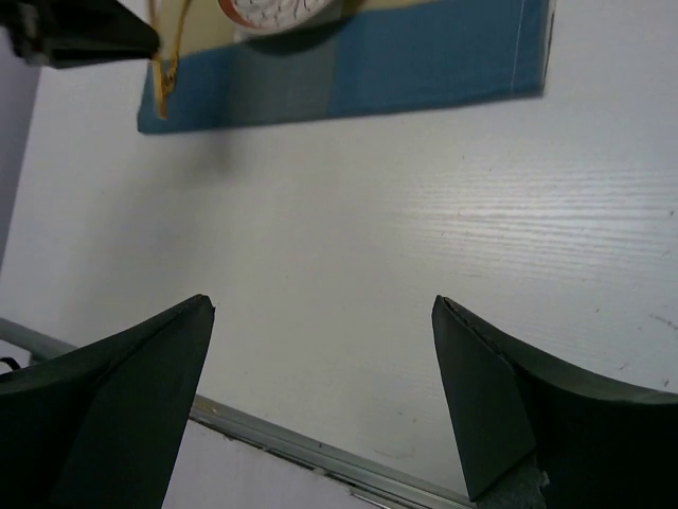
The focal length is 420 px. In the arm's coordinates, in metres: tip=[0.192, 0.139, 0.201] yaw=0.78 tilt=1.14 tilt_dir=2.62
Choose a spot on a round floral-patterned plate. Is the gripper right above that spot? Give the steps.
Round floral-patterned plate: pixel (255, 16)
Spot straight below the gripper: (456, 323)
Offset right in the image ≈ -0.186 m
Offset up in the image ≈ 0.318 m
Image right, in the arm's axes = (cos(yaw), sin(yaw)) = (cos(0.78), sin(0.78)) = (0.711, 0.703)
Image up, in the arm's axes = (-sin(yaw), cos(yaw)) = (-0.703, 0.711)
Move = offset right * image right + offset up * image up = -0.186 * (0.711, 0.703) + 0.318 * (-0.703, 0.711) = (-0.356, 0.095) m
New position = tip + move = (0.192, 0.139) + (-0.356, 0.095) = (-0.164, 0.234) m
Length of the move = sqrt((-0.356)^2 + 0.095^2) = 0.368 m
Lined up (within 0.02 m)? 0.368 >= 0.02, so no
